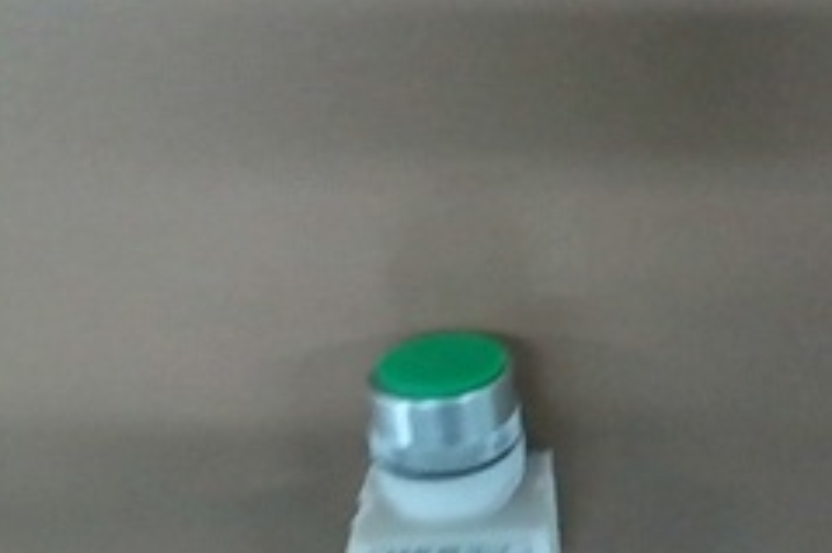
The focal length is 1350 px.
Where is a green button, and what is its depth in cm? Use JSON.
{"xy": [440, 366], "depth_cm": 24.4}
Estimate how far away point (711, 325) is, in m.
0.257
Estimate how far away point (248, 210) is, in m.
0.247
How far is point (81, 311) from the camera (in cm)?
25.3
